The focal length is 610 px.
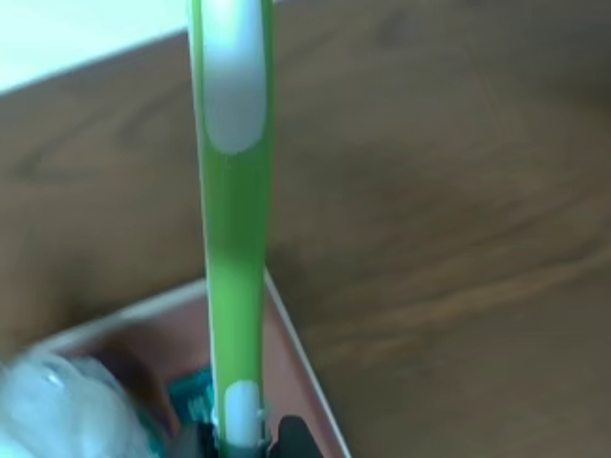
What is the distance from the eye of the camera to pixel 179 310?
343 millimetres

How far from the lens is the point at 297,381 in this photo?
1.250 feet

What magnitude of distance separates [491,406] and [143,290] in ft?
0.796

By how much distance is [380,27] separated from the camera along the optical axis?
0.549m

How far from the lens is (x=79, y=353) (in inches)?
13.21

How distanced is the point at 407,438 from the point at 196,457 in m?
0.320

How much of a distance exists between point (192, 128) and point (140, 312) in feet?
0.724

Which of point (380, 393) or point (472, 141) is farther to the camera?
point (472, 141)

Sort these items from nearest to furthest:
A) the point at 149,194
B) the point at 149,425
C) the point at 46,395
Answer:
the point at 46,395, the point at 149,425, the point at 149,194

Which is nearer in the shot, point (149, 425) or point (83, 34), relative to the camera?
point (149, 425)

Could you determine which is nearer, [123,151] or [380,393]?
[380,393]

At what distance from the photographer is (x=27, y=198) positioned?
18.89 inches

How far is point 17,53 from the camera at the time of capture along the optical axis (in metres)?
0.517

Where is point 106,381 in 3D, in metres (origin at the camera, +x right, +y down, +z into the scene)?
(-0.099, 0.076, 0.292)

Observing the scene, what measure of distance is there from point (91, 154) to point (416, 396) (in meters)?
0.319

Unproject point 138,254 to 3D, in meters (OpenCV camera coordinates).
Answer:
(-0.127, 0.019, 0.448)

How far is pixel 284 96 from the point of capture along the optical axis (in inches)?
20.36

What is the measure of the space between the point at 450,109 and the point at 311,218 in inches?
5.71

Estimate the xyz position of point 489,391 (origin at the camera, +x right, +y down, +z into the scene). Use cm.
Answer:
(11.1, 10.0, 38.8)

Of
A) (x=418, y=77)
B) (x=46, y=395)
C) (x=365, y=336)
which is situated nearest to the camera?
(x=46, y=395)

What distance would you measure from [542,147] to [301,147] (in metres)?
0.177

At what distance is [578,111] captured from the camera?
490 mm

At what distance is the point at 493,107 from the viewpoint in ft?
1.632
